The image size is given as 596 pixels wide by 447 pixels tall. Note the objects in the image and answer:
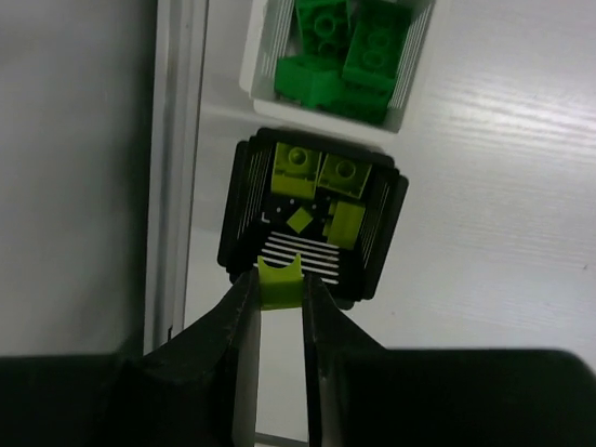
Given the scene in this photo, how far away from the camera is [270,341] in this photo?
1.170 feet

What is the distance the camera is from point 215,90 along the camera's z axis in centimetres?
30.6

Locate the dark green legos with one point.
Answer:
(342, 51)

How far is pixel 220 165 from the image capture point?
32.1 cm

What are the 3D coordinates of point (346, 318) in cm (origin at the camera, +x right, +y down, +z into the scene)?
(1.1, 2.2, 9.9)

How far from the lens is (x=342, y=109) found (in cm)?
27.3

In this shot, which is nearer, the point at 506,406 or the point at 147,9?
the point at 506,406

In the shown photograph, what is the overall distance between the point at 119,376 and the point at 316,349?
0.156ft

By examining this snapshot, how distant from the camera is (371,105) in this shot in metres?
0.271

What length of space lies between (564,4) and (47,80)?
0.330 metres

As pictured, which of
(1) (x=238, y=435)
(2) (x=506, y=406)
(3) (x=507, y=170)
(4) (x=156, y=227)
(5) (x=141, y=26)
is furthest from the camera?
(4) (x=156, y=227)

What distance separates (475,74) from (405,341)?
208mm

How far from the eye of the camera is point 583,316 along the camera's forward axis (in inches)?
12.65

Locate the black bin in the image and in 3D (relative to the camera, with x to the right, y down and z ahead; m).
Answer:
[236, 201], at (-0.031, -0.011, 0.216)

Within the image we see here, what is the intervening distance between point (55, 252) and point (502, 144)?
0.331m

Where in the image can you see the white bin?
[257, 35]

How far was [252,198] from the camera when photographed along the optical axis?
26.5cm

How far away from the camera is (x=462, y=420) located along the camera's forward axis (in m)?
0.030

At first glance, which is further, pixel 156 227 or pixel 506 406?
pixel 156 227

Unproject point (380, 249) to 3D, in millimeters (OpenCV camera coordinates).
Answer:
(42, 13, 217)
